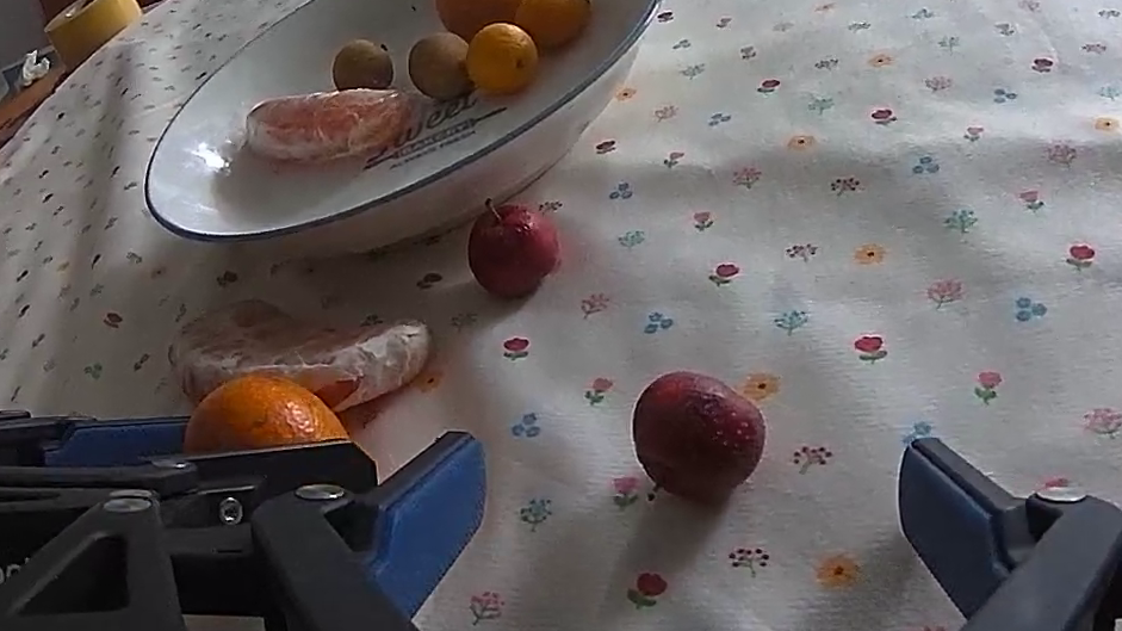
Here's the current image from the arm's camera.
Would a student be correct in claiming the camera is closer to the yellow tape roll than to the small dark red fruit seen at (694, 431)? no
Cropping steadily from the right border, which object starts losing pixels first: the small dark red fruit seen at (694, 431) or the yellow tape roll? the small dark red fruit
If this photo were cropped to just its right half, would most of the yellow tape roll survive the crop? no
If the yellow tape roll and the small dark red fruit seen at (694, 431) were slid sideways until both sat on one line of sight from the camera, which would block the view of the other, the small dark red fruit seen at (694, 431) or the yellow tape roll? the small dark red fruit
